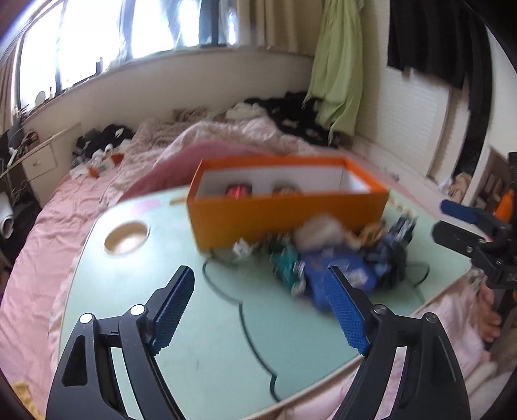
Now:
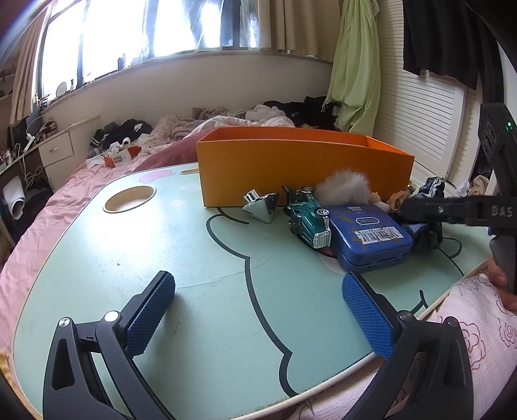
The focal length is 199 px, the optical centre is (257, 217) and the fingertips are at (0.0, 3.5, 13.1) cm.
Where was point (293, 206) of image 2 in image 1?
[274, 256]
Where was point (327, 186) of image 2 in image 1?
[304, 233]
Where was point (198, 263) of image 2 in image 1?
[200, 310]
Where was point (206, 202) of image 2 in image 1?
[198, 245]
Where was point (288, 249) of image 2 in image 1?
[273, 292]
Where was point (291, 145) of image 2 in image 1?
[272, 201]
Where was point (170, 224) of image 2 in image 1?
[169, 269]
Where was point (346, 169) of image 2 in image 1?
[323, 212]
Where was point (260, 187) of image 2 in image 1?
[246, 233]
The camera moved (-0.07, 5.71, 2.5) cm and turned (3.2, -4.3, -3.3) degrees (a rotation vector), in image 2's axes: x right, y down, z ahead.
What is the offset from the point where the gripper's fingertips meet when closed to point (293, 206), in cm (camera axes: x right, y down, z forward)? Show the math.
Match in image 1: (274, 256)
Lens distortion: small
Corrected for the turn = (274, 256) rotated by (-3.2, 4.3, 3.3) degrees = (287, 269)
Shift in y = 269 - 206 = 63 px
Pixels from centre = 269 - 217 = 52 px
Depth = (focal length * move down - pixels from centre * move ahead) / shift = (199 * 5.71 - 52 * 2.5) / 63 = (1136.29 - 130) / 63 = 1006.29 / 63 = 16.0 cm
Right of the camera = (x - centre x) * depth / focal length = (293 - 257) * 16.0 / 199 = 2.9 cm
Down from the camera = (y - centre y) * depth / focal length = (206 - 217) * 16.0 / 199 = -0.9 cm
From the fingertips = (right, down, depth) - fingertips = (2.9, -0.9, 16.0) - (0.0, 3.5, 13.1) = (2.9, -4.4, 2.9) cm
Would the fingertips close on that exact spot? no
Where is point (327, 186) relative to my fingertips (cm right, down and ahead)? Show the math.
Match in image 1: (304, 233)
Lens distortion: small
Corrected for the turn = (304, 233) rotated by (-3.2, 4.3, 3.3) degrees = (319, 248)
Shift in y = 248 - 186 = 62 px
Pixels from centre = 248 - 217 = 31 px
Depth = (focal length * move down - pixels from centre * move ahead) / shift = (199 * 5.71 - 31 * 2.5) / 62 = (1136.29 - 77.5) / 62 = 1058.79 / 62 = 17.1 cm
Right of the camera ~ 6.3 cm
Down from the camera ~ -2.7 cm
From the fingertips = (right, down, depth) - fingertips = (6.3, -2.7, 17.1) - (0.0, 3.5, 13.1) = (6.3, -6.2, 4.0) cm
Would the fingertips close on that exact spot? no
